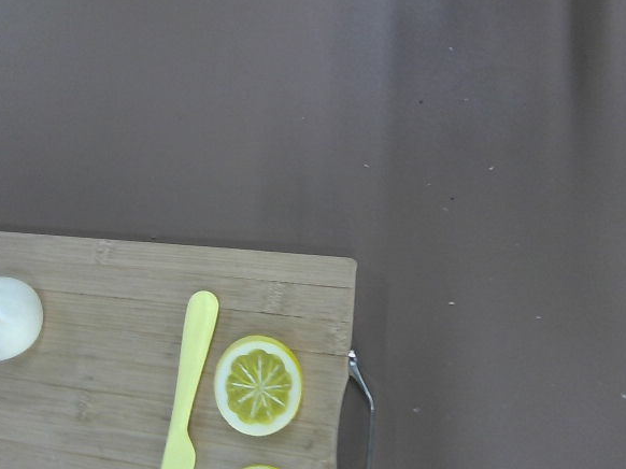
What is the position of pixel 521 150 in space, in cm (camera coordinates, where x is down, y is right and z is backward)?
(-5.8, 14.2, -33.7)

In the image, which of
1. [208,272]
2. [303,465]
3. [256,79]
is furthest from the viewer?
[256,79]

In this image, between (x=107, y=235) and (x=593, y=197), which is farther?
(x=107, y=235)

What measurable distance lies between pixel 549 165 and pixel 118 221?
1.043 feet

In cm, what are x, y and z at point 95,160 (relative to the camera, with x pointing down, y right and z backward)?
(-5.9, -17.4, -40.1)

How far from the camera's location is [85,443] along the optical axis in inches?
13.97

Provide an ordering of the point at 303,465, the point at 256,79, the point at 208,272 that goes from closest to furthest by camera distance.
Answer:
the point at 303,465 → the point at 208,272 → the point at 256,79

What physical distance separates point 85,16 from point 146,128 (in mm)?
116

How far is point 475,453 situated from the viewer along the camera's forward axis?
0.322 meters

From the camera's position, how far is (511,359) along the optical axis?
32.4 cm

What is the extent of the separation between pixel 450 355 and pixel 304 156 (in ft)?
0.568

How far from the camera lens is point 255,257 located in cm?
34.8

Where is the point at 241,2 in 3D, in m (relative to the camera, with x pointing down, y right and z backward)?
(-0.182, -0.056, -0.390)

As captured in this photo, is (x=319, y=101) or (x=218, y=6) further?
(x=218, y=6)

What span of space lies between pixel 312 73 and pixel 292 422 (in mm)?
249

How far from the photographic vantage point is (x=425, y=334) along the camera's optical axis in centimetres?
33.6

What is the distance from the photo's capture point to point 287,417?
314 mm

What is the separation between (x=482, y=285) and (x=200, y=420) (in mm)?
212

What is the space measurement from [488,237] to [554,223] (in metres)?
0.043

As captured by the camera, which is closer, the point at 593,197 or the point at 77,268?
the point at 593,197

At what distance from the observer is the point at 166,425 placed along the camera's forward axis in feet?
1.133

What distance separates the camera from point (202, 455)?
0.337 m

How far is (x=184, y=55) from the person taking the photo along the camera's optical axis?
395mm
